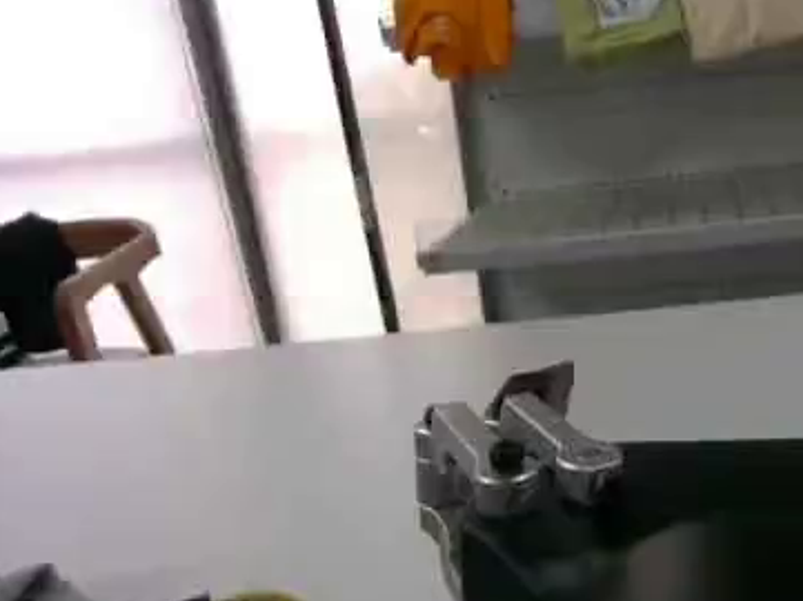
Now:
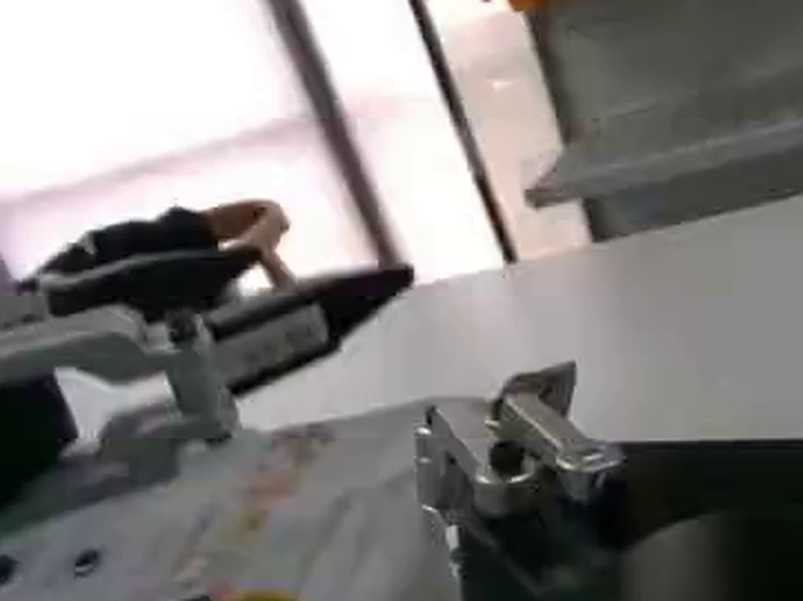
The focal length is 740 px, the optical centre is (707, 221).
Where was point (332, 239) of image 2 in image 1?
[205, 273]
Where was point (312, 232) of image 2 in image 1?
[184, 263]
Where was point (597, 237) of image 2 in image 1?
[491, 315]
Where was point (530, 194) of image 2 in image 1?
[424, 258]
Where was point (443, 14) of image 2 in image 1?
[367, 64]
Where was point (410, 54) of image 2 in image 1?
[325, 98]
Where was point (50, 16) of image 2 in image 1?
out of view
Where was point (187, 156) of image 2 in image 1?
[58, 164]
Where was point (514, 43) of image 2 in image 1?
[435, 104]
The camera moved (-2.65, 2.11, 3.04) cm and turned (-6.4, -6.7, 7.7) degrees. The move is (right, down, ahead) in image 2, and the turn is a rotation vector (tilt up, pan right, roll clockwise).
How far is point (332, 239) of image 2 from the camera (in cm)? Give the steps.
Match in image 1: (205, 273)
Lens distortion: small
Without the rotation = (205, 273) rotated by (6.4, 6.7, -7.7) degrees = (330, 246)
Parallax in y = 246 - 239 = 7 px, too small to triangulate
Depth by eye ≈ 204.6 cm
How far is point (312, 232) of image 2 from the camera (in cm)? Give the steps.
Match in image 1: (184, 263)
Lens distortion: small
Without the rotation = (184, 263) rotated by (6.4, 6.7, -7.7) degrees = (310, 239)
Parallax in y = 239 - 232 = 7 px, too small to triangulate
Depth by eye ≈ 205.0 cm
